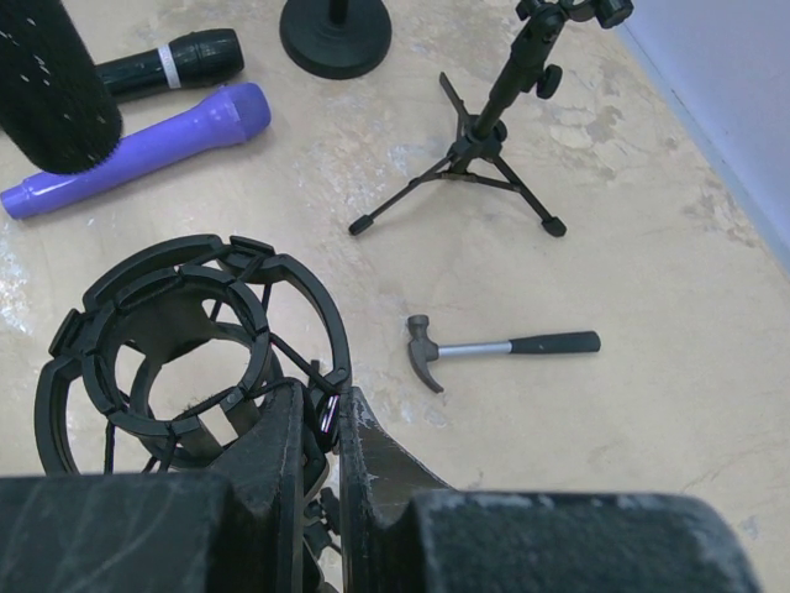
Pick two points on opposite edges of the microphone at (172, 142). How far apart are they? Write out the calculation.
Actual span ≈ 23.0 cm
Edge pixels: (13, 217), (265, 100)
Span in the image = √((265 − 13)² + (217 − 100)²) = 278 px
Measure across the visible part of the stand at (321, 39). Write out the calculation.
Actual span ≈ 10.5 cm
Edge pixels: (282, 39), (390, 39)
Span in the image = 390 − 282 = 108 px
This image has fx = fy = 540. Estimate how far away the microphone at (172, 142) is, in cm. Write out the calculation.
Distance from the camera = focal length × actual span / span in the image = 540 × 23.0 / 278 = 44.7 cm
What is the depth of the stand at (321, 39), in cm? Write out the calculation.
Distance from the camera = focal length × actual span / span in the image = 540 × 10.5 / 108 = 52.5 cm
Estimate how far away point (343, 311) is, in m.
0.46
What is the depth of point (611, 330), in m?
0.47
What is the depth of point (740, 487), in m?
0.45
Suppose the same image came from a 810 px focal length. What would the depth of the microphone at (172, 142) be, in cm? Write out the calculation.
Distance from the camera = focal length × actual span / span in the image = 810 × 23.0 / 278 = 67.0 cm
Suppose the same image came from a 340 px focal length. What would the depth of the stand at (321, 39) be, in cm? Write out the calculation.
Distance from the camera = focal length × actual span / span in the image = 340 × 10.5 / 108 = 33.1 cm
